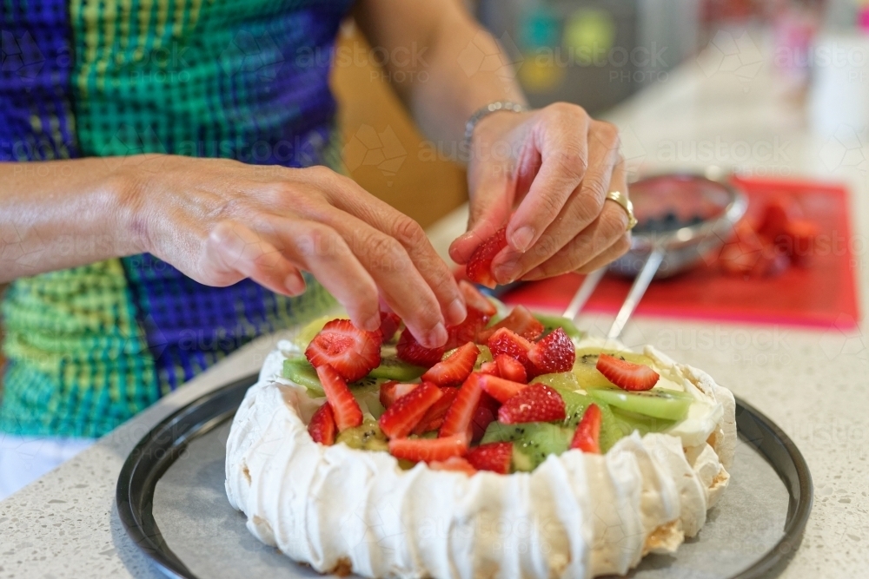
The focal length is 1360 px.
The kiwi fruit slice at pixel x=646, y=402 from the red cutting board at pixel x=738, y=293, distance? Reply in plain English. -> About 363 mm apart.
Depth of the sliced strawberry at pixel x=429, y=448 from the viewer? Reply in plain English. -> Roughly 578 mm from the viewpoint.
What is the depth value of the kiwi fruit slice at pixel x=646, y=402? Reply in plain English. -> Estimated at 596 mm.
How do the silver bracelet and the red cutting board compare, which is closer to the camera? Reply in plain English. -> The silver bracelet is closer.
